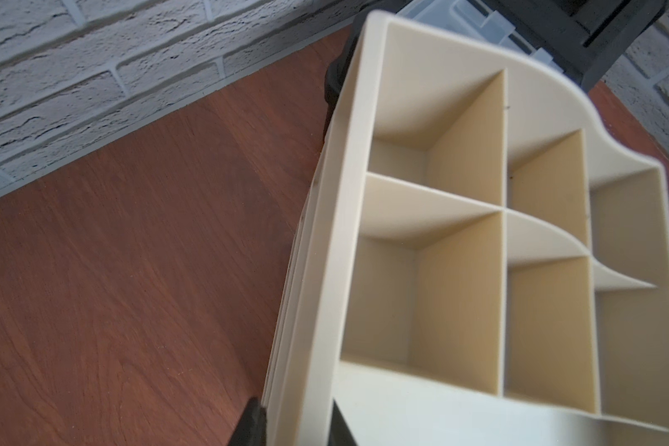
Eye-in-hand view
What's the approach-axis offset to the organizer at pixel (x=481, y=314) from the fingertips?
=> 0.023 meters
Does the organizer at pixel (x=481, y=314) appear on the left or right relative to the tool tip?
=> right
